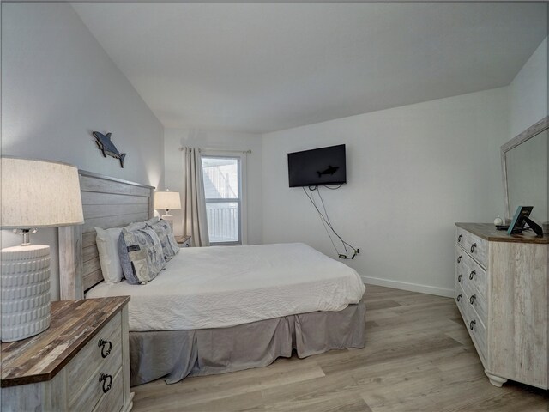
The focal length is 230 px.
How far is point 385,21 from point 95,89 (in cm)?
225

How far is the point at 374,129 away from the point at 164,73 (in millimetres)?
2712

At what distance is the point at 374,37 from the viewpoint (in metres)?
1.79

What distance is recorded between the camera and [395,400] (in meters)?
1.39

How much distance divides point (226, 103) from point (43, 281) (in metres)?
2.56

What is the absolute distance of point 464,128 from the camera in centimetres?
273

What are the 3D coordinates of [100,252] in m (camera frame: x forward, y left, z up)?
(1.61, 1.23, -0.33)

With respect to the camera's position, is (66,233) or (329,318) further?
(329,318)

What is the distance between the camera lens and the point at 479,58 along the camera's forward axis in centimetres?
205

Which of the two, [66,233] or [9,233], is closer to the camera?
[9,233]

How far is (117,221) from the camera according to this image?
2.05m

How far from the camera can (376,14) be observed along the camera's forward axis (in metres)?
1.57

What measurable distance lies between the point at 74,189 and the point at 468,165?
366 cm

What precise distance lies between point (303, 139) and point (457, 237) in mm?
2485

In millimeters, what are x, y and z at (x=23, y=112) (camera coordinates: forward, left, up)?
(1149, 1268, 475)

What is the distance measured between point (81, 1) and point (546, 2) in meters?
3.03

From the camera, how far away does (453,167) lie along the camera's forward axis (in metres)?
2.79

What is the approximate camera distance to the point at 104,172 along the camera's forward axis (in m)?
1.94

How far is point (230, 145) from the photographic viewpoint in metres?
4.02

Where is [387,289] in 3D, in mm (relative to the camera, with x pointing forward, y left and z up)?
(3105, -1540, -1142)

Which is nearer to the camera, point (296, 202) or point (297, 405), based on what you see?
point (297, 405)

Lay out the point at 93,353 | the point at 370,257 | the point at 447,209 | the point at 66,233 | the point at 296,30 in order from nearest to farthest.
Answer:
the point at 93,353
the point at 66,233
the point at 296,30
the point at 447,209
the point at 370,257

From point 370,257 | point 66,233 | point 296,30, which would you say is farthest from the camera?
point 370,257
